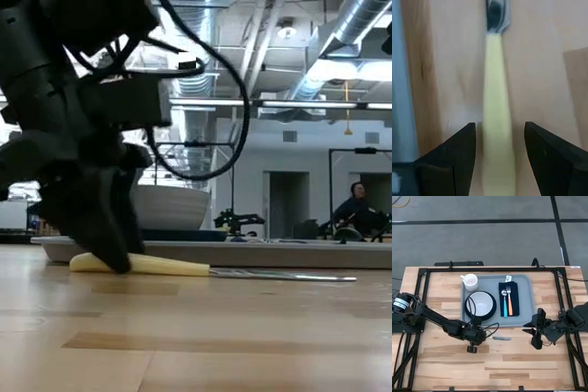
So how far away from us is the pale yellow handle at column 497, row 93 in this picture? Around 11.2 cm.
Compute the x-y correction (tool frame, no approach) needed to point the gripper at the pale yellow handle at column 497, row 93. Slide 0.3 cm left and 2.1 cm up.
